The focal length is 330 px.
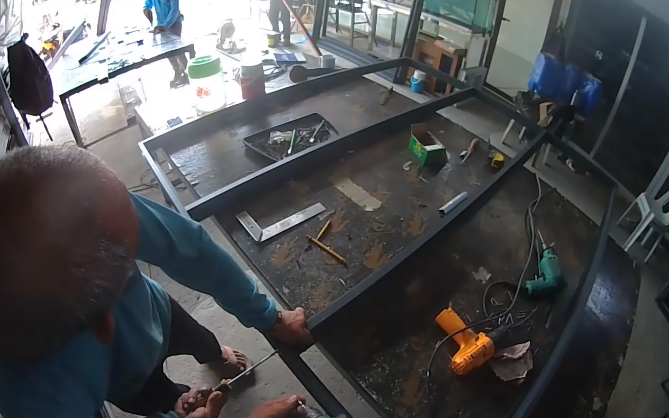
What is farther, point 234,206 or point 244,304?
point 234,206

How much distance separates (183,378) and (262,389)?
0.36 meters

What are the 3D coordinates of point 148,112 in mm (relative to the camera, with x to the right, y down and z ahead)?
(-945, -523, 1448)

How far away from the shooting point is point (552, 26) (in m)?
2.36

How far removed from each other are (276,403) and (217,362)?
966 millimetres

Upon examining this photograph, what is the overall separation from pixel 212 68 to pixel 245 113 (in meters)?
0.27

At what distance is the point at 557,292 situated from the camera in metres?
0.82

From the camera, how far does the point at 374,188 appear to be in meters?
1.10

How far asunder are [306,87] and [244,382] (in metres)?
1.44

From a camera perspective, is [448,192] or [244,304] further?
[448,192]

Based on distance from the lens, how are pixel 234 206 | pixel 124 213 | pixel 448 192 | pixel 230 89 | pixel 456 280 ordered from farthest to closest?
pixel 230 89 > pixel 448 192 > pixel 234 206 > pixel 456 280 > pixel 124 213

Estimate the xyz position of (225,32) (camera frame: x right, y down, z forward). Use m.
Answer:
(-1.563, -2.722, 4.241)

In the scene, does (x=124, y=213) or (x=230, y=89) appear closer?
(x=124, y=213)

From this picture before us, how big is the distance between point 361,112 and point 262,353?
117.1cm

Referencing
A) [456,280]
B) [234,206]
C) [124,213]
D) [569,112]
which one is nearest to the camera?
[124,213]

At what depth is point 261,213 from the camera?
3.200ft

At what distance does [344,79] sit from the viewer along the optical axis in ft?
5.76

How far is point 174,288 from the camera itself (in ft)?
5.11

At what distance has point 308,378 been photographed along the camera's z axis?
634 millimetres

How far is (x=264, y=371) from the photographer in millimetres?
1277

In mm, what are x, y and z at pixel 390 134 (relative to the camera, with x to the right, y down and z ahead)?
(237, -313, 1340)

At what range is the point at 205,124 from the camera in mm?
1353

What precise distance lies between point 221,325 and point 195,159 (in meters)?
0.79
